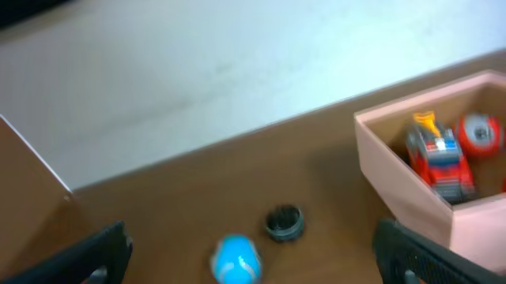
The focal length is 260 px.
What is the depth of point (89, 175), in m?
0.682
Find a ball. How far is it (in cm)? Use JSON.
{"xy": [236, 267], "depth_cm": 28.7}
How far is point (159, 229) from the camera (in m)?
0.453
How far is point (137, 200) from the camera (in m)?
0.552
